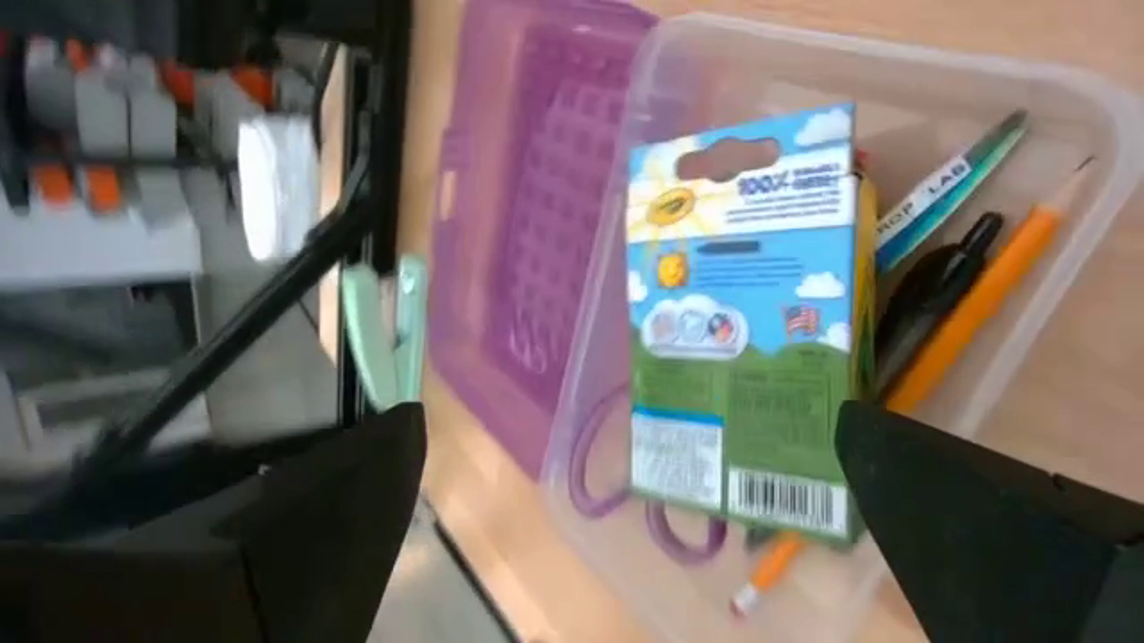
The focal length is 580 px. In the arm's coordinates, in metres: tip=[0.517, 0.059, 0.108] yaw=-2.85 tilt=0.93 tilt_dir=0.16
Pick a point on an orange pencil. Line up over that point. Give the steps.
Orange pencil: at (1005, 272)
Where the gripper would land: (824, 358)
Offset right in the image ≈ 0.026 m
Offset up in the image ≈ 0.023 m
Image right, in the arm's axes = (cos(yaw), sin(yaw)) = (cos(-2.85), sin(-2.85)) = (-0.958, -0.287)
Image up, in the arm's axes = (-sin(yaw), cos(yaw)) = (0.287, -0.958)
Move = offset right · image right + offset up · image up = 0.026 · (-0.958, -0.287) + 0.023 · (0.287, -0.958) = (-0.018, -0.029) m
Goal = tip + move = (0.517, 0.059) + (-0.018, -0.029) = (0.499, 0.030) m
Distance to move = √((-0.018)² + (-0.029)²) = 0.034 m
Lined up to begin with (within 0.02 m)? 0.034 ≥ 0.02, so no
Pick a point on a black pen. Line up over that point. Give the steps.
Black pen: at (930, 268)
Where the gripper would land: (824, 358)
Offset right in the image ≈ 0.009 m
Offset up in the image ≈ 0.021 m
Image right, in the arm's axes = (cos(yaw), sin(yaw)) = (cos(-2.85), sin(-2.85)) = (-0.958, -0.287)
Image up, in the arm's axes = (-sin(yaw), cos(yaw)) = (0.287, -0.958)
Move = offset right · image right + offset up · image up = 0.009 · (-0.958, -0.287) + 0.021 · (0.287, -0.958) = (-0.003, -0.023) m
Goal = tip + move = (0.517, 0.059) + (-0.003, -0.023) = (0.514, 0.036) m
Distance to move = √((-0.003)² + (-0.023)²) = 0.023 m
Lined up to begin with (within 0.02 m)? 0.023 ≥ 0.02, so no
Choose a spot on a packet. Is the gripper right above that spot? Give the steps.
Packet: at (751, 322)
Where the gripper would land: (824, 358)
Offset right in the image ≈ -0.020 m
Offset up in the image ≈ 0.006 m
Image right, in the arm's axes = (cos(yaw), sin(yaw)) = (cos(-2.85), sin(-2.85)) = (-0.958, -0.287)
Image up, in the arm's axes = (-sin(yaw), cos(yaw)) = (0.287, -0.958)
Move = offset right · image right + offset up · image up = -0.020 · (-0.958, -0.287) + 0.006 · (0.287, -0.958) = (0.021, 0.000) m
Goal = tip + move = (0.517, 0.059) + (0.021, 0.000) = (0.538, 0.059) m
Distance to move = √(0.021² + 0.000²) = 0.021 m
Lined up (within 0.02 m)? 0.021 ≥ 0.02, so no
